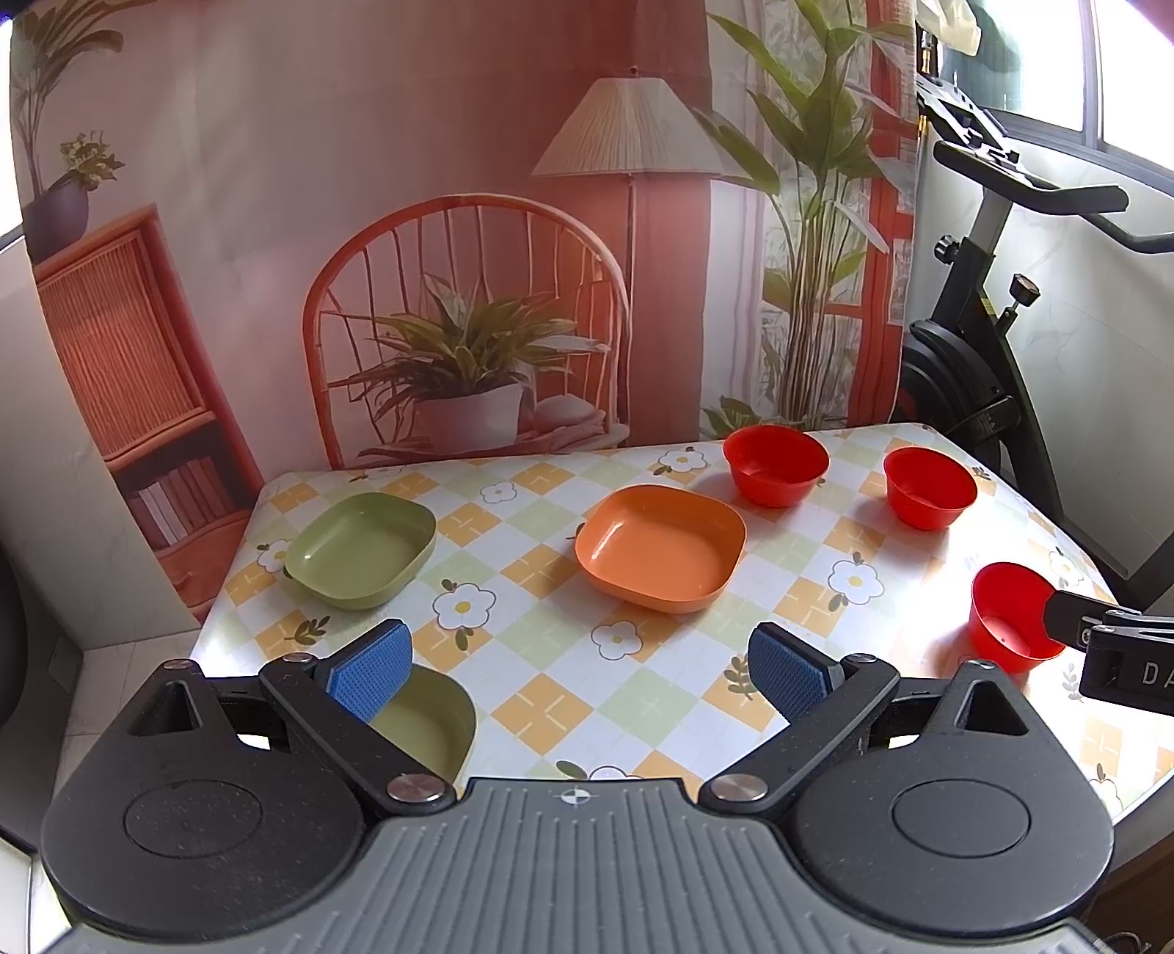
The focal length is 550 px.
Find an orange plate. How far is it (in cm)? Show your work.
Pixel: (658, 548)
Edges: (585, 523), (733, 569)
Apparent size = √((733 − 585)² + (569 − 523)²) = 155 px
Physical size ≈ 15.1 cm
Distance = focal length × physical size ÷ apparent size = 550 × 15.1 ÷ 155 = 53.6 cm
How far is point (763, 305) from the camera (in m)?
0.74
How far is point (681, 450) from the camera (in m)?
0.69
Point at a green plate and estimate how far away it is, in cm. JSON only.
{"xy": [368, 544], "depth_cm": 56.5}
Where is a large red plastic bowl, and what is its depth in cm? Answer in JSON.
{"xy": [776, 465], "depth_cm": 62.9}
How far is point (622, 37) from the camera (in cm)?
46.8
